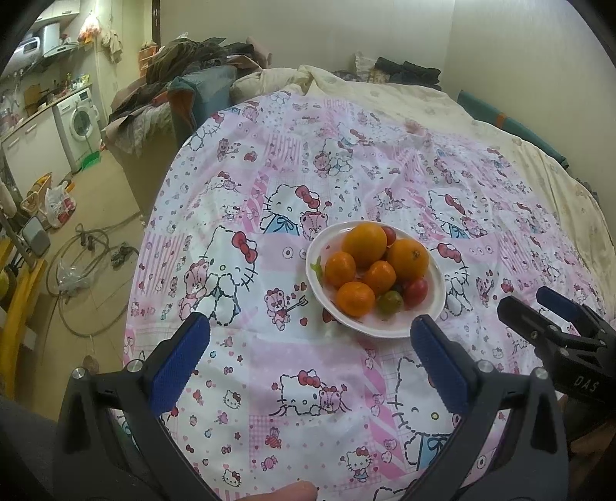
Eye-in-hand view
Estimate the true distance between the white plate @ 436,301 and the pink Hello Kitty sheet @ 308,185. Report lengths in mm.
around 298 mm

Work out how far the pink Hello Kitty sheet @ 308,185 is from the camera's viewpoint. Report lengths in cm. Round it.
around 43 cm

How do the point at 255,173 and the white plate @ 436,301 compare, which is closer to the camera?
the white plate @ 436,301

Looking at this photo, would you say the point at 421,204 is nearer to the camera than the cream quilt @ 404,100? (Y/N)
Y

